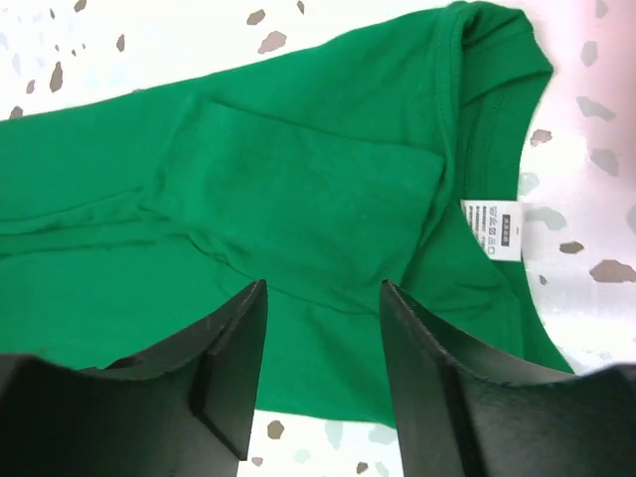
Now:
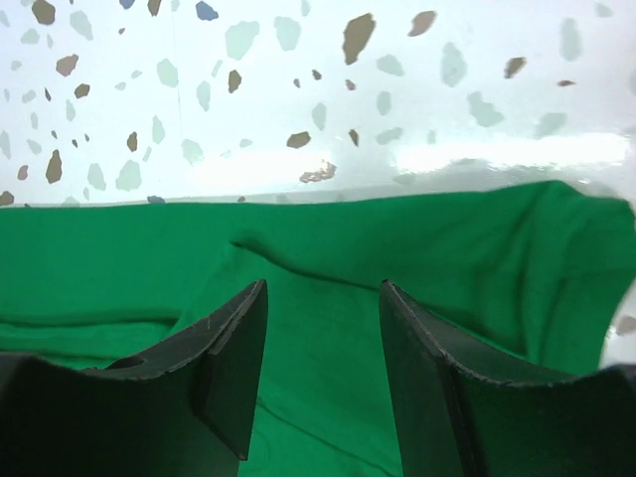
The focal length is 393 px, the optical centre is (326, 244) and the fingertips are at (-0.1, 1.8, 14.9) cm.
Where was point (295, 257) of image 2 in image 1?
[247, 102]
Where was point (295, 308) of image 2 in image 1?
[249, 149]
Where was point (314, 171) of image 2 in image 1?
[269, 42]
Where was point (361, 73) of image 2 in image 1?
out of view
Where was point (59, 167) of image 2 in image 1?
[60, 77]
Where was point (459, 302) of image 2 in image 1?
[389, 127]
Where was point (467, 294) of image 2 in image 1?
[395, 118]
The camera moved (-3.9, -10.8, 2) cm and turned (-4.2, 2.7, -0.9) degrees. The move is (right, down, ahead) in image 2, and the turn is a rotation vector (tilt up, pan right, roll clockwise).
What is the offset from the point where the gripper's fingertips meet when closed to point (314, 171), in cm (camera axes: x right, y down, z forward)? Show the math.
Same point in image 1: (269, 42)
Lens distortion: small
Corrected for the turn = (269, 42) rotated by (4.2, -2.7, 0.9) degrees = (251, 1)
Shift in y = 1 − 171 = -170 px
Pixels from centre = 1 − 244 = -243 px
Depth = (focal length × move down − pixels from centre × move ahead) / shift = (393 × (-10.8) − (-243) × 2) / (-170) = (-4244.4 − (-486)) / (-170) = -3758.4 / (-170) = 22.1 cm
Right of the camera = (x − centre x) × depth / focal length = (314 − 326) × 22.1 / 393 = -0.7 cm
Down from the camera = (y − centre y) × depth / focal length = (171 − 244) × 22.1 / 393 = -4.1 cm
From the fingertips = (right, down, depth) − fingertips = (-0.7, -4.1, 22.1) − (-0.1, 1.8, 14.9) = (-0.6, -5.9, 7.2) cm
Between the fingers? no
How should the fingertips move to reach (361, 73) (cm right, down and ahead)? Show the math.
Same point in image 1: out of view, so can't triangulate
Depth by eye ≈ 20.0 cm
Right of the camera = (x − centre x) × depth / focal length = (361 − 326) × 20.0 / 393 = 1.8 cm
Down from the camera = (y − centre y) × depth / focal length = (73 − 244) × 20.0 / 393 = -8.7 cm
From the fingertips = (right, down, depth) − fingertips = (1.8, -8.7, 20.0) − (-0.1, 1.8, 14.9) = (1.9, -10.5, 5.1) cm
Between the fingers? no
